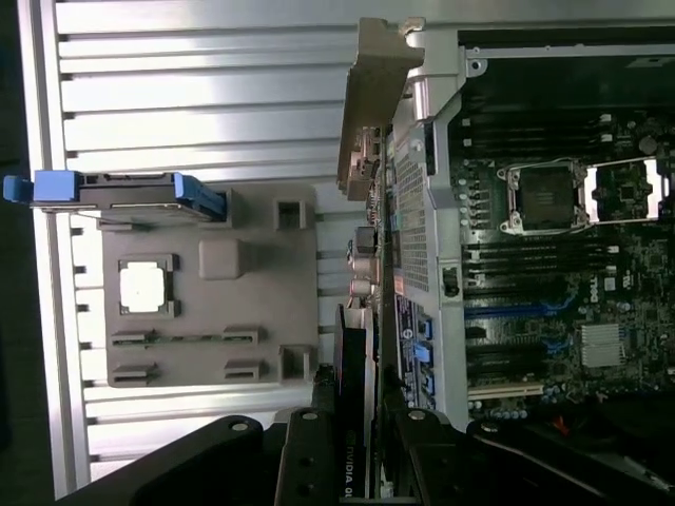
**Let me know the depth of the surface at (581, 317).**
17.3 inches

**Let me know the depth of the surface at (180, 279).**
16.9 inches

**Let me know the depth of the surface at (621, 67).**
12.5 inches

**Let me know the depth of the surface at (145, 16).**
17.1 inches

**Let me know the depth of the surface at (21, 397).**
51.2 inches

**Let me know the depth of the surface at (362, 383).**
5.2 inches

